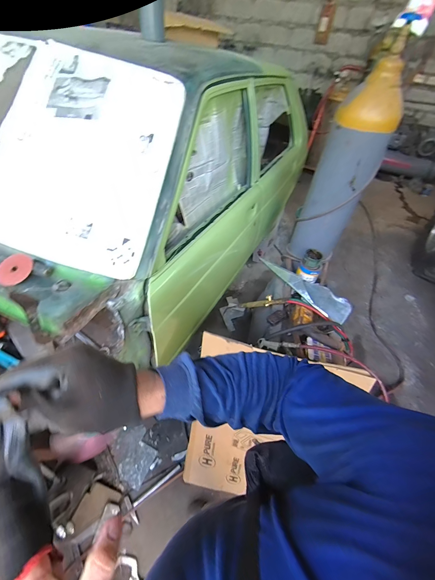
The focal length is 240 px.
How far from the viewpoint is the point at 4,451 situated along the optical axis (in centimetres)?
22.3

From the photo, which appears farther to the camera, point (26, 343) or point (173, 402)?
point (26, 343)

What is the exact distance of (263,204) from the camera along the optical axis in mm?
1329

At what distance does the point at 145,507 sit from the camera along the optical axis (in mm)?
1165

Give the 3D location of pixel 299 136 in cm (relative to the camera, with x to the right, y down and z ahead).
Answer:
(60.9, -113.5, 180.7)

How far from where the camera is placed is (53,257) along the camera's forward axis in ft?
2.14

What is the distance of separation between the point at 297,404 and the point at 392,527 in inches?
5.39

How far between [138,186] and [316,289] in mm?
938

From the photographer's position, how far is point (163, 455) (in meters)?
1.33

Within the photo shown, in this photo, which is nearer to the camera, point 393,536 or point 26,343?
point 393,536

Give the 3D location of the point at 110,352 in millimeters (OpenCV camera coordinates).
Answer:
(-294, 171, 671)

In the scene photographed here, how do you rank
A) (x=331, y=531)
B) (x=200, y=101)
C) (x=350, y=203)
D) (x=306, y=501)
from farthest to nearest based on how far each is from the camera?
(x=350, y=203) → (x=200, y=101) → (x=306, y=501) → (x=331, y=531)

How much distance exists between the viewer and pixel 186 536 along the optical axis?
35.6 centimetres

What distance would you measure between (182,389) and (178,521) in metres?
1.33

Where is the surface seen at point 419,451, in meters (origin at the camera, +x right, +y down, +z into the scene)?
(0.152, 0.122, 0.185)

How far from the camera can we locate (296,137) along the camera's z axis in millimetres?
1783

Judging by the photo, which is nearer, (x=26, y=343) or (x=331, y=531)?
(x=331, y=531)

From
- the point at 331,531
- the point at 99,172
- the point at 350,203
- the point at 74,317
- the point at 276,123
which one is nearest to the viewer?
the point at 331,531

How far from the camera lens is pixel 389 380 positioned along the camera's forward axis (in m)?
1.86

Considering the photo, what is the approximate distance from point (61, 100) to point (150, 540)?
175.6 centimetres

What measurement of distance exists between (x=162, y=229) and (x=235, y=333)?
130.5 cm

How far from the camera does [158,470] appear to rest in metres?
1.29

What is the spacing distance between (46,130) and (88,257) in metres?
0.41
